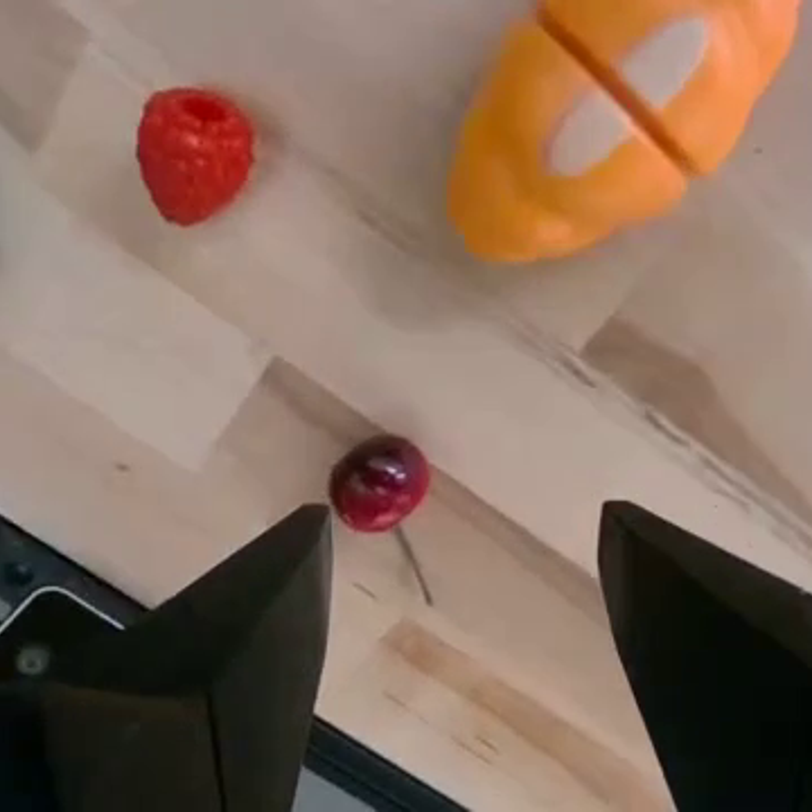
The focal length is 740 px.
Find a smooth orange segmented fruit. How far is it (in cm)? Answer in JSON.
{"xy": [619, 113], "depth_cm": 11.4}
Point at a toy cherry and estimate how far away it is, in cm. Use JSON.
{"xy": [380, 481], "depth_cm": 16.6}
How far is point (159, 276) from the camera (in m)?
0.172
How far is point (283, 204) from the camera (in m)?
0.161
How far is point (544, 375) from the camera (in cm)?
16.7
